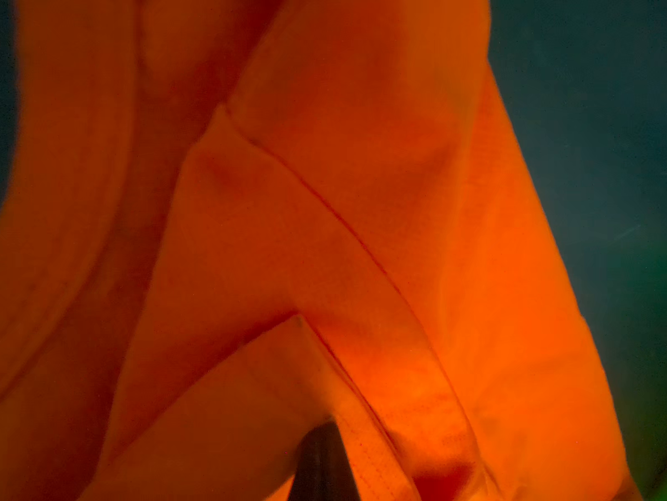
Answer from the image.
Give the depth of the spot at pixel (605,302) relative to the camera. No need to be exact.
The camera is 17cm from the spot at pixel (605,302).
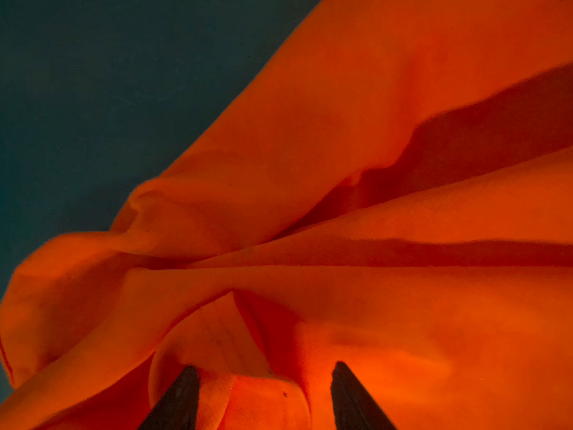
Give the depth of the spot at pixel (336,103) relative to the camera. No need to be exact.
The camera is 11cm from the spot at pixel (336,103).
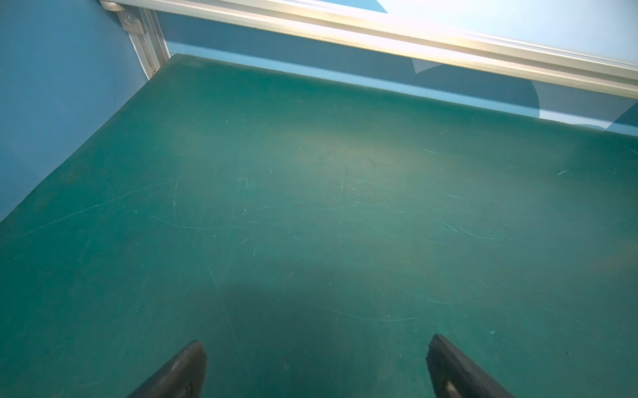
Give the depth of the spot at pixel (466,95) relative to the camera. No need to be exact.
The camera is 37cm from the spot at pixel (466,95).
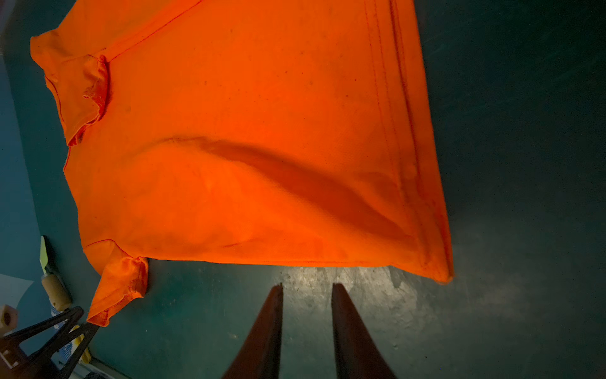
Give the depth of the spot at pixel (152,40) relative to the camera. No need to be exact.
The camera is 24cm from the spot at pixel (152,40).
